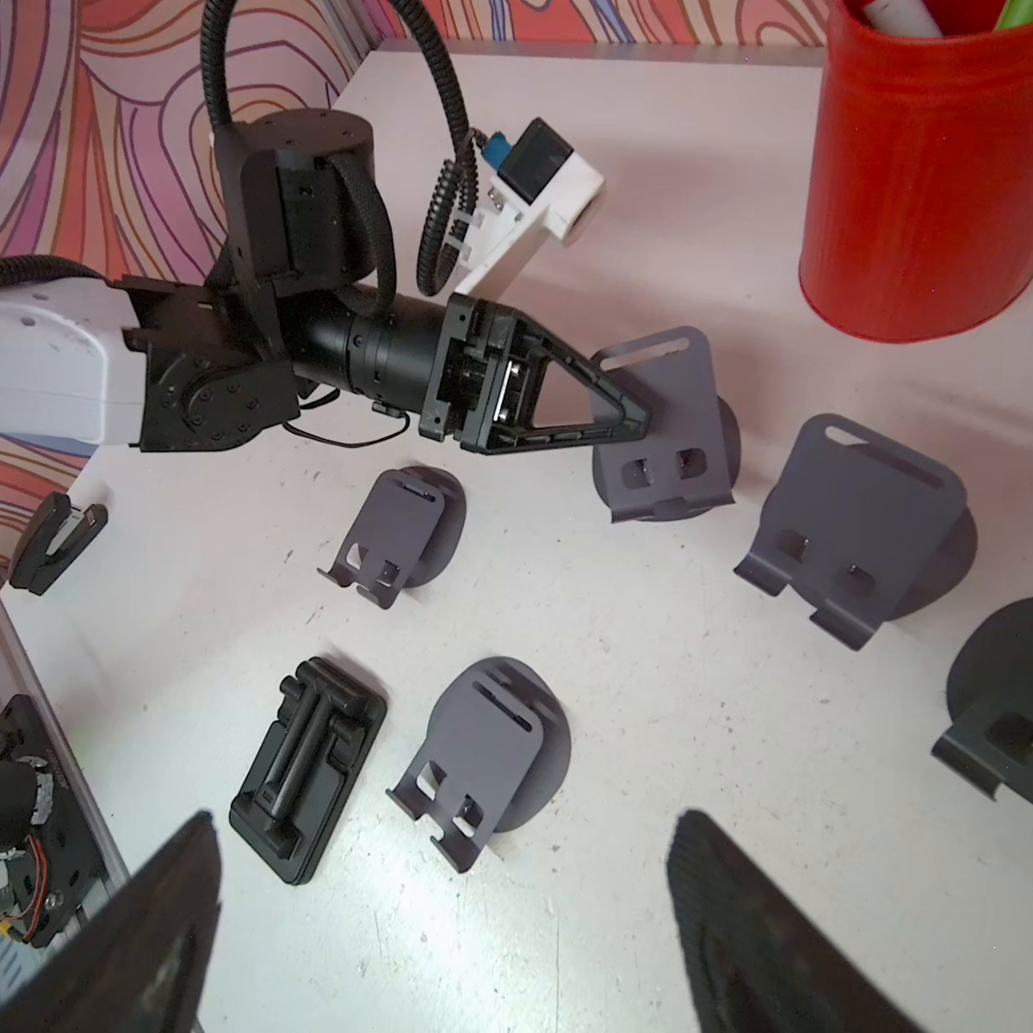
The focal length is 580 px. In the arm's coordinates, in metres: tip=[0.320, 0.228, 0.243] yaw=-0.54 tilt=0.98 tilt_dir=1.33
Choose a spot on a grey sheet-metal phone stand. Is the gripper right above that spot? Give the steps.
Grey sheet-metal phone stand: at (681, 395)
Where the gripper would land: (642, 831)
Offset right in the image ≈ 0.052 m
Offset up in the image ≈ 0.184 m
Image right, in the arm's axes = (cos(yaw), sin(yaw)) = (cos(-0.54), sin(-0.54)) = (0.858, -0.514)
Image up, in the arm's axes = (-sin(yaw), cos(yaw)) = (0.514, 0.858)
Move = offset right · image right + offset up · image up = 0.052 · (0.858, -0.514) + 0.184 · (0.514, 0.858) = (0.139, 0.131) m
Goal = tip + move = (0.320, 0.228) + (0.139, 0.131) = (0.459, 0.359) m
Length of the move = √(0.139² + 0.131²) = 0.191 m
Lined up (within 0.02 m)? 0.191 ≥ 0.02, so no
